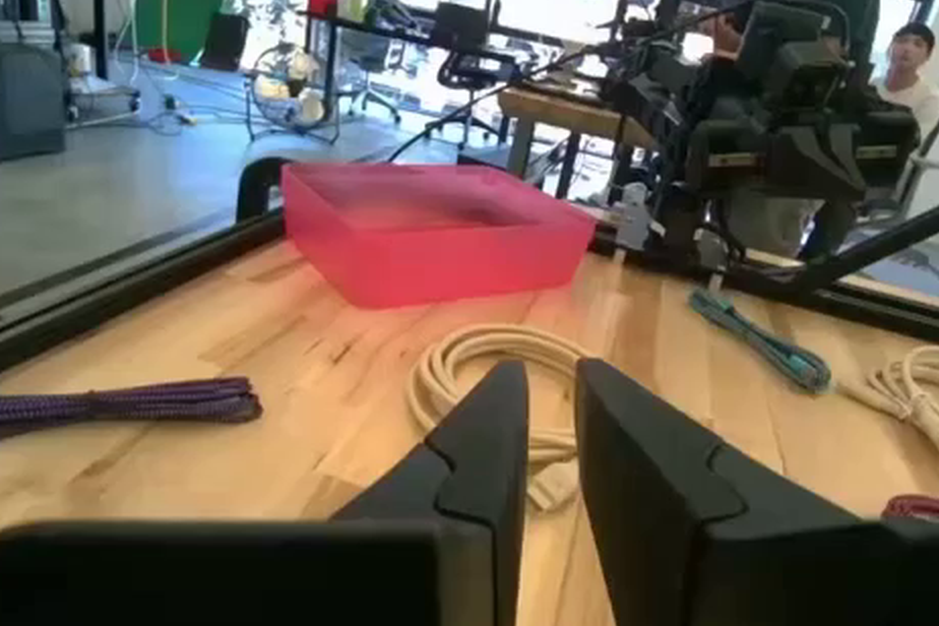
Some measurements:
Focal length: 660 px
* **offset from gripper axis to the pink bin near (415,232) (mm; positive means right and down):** -70, 80
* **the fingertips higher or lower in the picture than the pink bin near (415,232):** lower
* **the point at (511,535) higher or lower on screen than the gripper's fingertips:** lower
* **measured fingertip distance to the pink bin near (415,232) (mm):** 392
